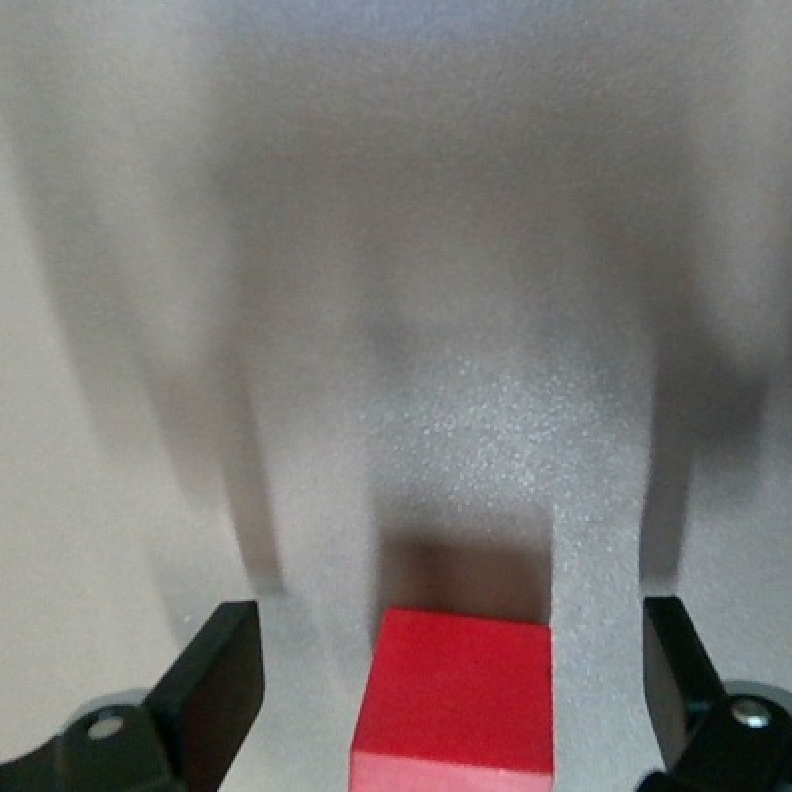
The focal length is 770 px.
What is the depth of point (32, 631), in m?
0.169
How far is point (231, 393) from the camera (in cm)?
14.3
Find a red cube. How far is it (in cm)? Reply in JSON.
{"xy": [460, 723], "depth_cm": 13.7}
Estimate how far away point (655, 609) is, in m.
0.144
